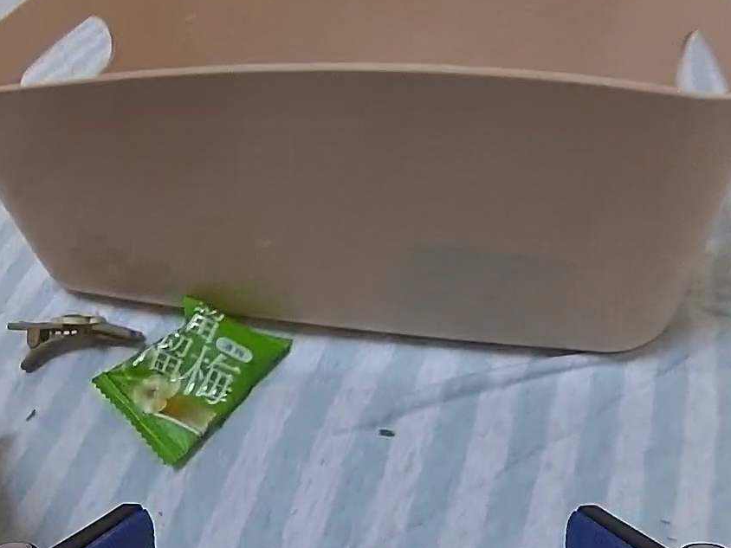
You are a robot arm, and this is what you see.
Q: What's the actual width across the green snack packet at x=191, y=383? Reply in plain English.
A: 37 mm wide.
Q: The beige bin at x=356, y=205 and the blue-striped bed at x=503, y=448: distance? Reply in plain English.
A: About 91 mm.
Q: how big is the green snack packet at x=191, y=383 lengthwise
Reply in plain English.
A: I'd put the green snack packet at x=191, y=383 at 54 mm.
